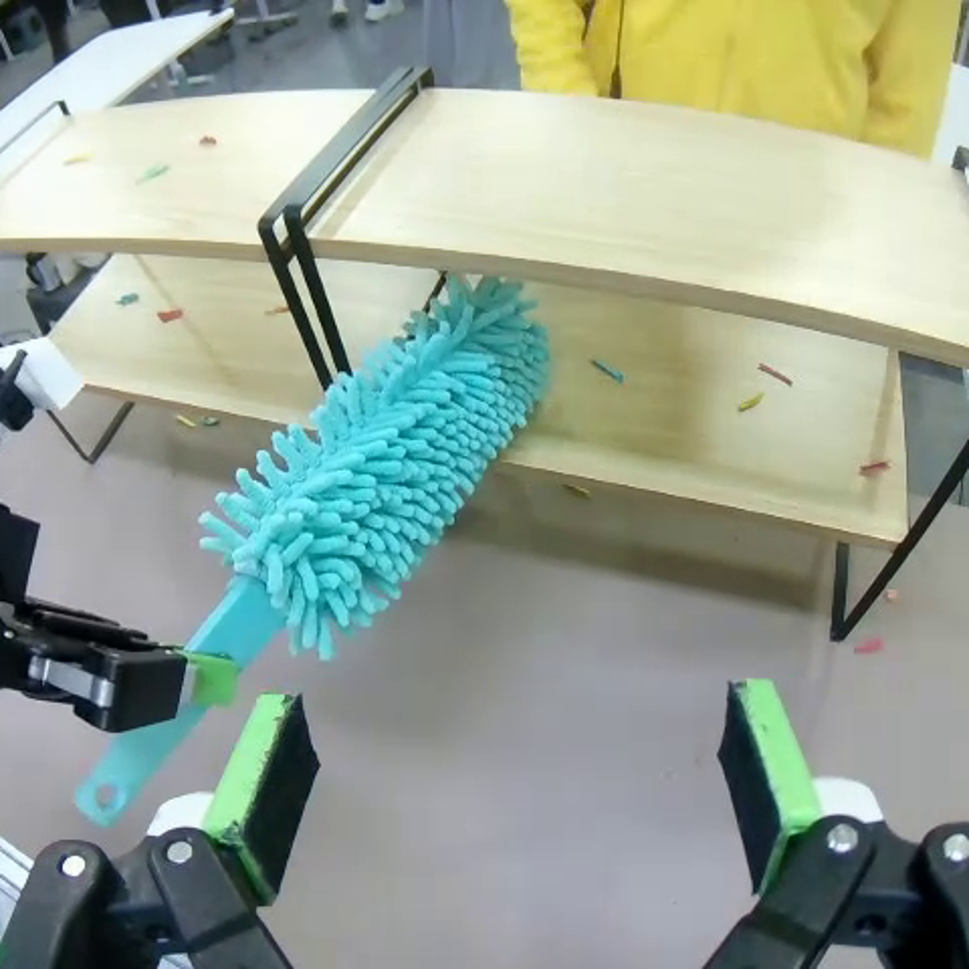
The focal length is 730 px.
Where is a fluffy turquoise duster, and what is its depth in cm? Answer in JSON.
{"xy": [334, 525], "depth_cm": 35.5}
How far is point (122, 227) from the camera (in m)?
0.425
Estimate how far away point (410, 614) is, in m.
0.628
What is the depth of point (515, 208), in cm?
37.8
